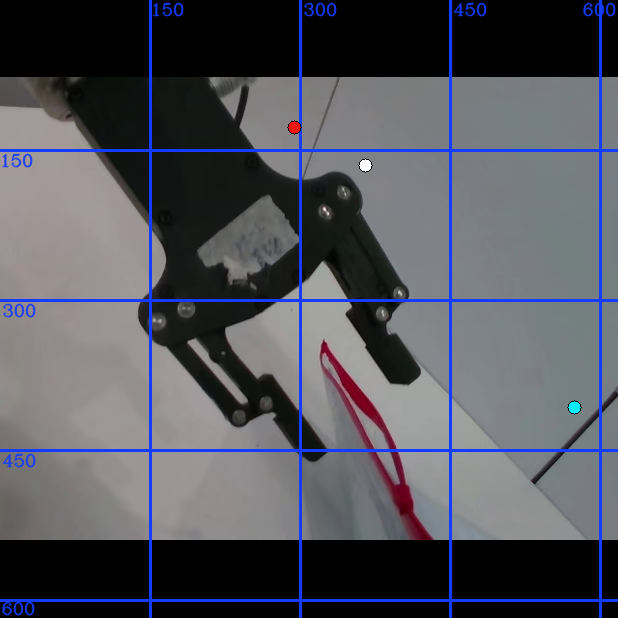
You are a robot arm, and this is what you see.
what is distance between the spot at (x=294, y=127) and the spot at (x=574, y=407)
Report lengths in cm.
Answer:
42.5 centimeters
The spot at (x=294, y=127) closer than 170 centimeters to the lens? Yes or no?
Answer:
yes
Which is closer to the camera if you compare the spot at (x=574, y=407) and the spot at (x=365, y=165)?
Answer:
the spot at (x=574, y=407)
